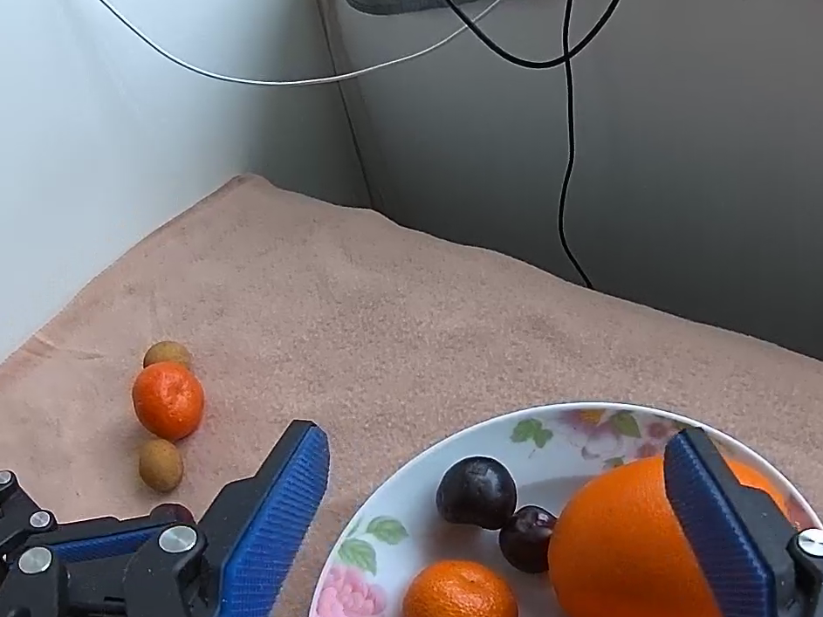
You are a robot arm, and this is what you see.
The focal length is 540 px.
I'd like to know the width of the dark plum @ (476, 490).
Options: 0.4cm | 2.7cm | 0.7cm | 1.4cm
2.7cm

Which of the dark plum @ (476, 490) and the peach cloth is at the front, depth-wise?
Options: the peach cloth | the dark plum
the dark plum

